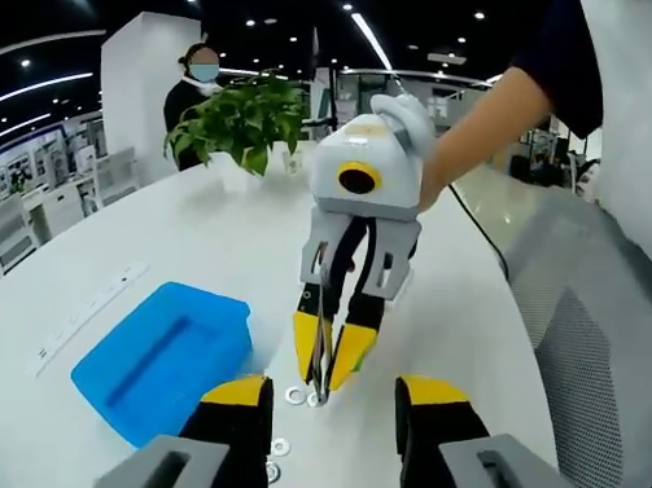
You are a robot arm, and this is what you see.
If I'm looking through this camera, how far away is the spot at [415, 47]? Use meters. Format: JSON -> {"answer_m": 4.238}
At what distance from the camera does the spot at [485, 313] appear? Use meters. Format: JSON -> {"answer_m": 0.288}
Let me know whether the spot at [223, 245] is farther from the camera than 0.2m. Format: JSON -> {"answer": true}
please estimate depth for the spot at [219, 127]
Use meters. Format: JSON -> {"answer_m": 0.602}
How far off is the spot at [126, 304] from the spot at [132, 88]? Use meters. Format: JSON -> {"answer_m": 3.127}
